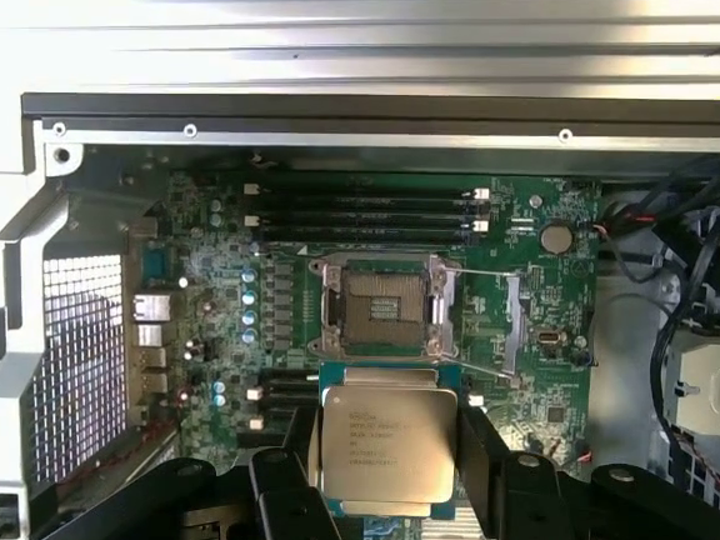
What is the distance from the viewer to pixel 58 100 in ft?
0.60

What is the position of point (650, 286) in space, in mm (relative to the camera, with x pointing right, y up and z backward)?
(206, -12, -351)

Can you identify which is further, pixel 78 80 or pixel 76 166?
pixel 78 80

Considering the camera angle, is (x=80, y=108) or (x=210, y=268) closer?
(x=80, y=108)

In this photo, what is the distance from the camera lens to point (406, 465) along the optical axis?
5.67 inches

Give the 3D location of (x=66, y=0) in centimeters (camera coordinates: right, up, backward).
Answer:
(-21.2, 19.5, -35.1)

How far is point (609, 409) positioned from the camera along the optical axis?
35.7 centimetres

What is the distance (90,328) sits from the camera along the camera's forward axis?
26.3cm

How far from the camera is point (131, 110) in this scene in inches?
7.21

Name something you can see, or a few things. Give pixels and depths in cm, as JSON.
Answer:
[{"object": "motherboard", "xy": [538, 300], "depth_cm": 34.0}, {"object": "cpu", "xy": [390, 441], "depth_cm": 14.4}]

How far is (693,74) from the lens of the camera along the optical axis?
0.35 metres

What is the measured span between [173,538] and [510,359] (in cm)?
28.9

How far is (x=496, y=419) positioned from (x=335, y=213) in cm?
18.2

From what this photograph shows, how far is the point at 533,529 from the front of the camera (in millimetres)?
80

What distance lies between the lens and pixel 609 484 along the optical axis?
0.10m

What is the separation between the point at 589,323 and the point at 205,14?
34.5 cm

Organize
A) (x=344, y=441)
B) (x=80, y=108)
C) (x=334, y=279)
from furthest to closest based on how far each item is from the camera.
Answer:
(x=334, y=279)
(x=80, y=108)
(x=344, y=441)

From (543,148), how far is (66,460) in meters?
0.26
